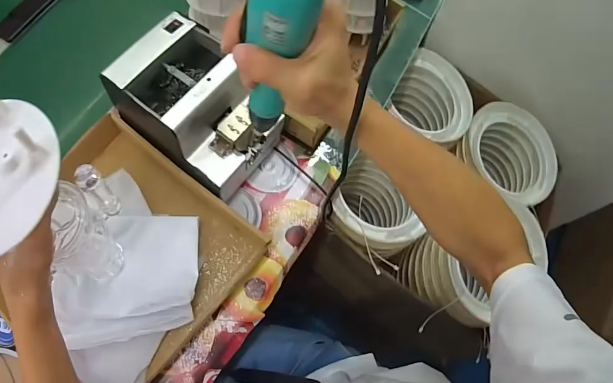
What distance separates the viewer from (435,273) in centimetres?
59.3

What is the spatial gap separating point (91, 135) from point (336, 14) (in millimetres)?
363

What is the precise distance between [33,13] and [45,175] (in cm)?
63.1

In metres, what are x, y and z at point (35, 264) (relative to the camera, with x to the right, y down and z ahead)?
(-0.180, 0.052, 0.207)

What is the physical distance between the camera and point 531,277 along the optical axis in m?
0.272

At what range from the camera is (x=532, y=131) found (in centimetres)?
71.9

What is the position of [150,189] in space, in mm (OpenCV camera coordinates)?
(-208, -2, 480)

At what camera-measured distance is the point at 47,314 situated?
223 millimetres

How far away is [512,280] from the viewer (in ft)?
0.944

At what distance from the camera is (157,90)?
1.383 ft

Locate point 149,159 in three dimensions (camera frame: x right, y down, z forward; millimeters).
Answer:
(-215, -44, 490)

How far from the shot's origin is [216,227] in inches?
18.67

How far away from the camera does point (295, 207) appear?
1.670ft

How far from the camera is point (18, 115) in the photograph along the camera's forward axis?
17.8 cm
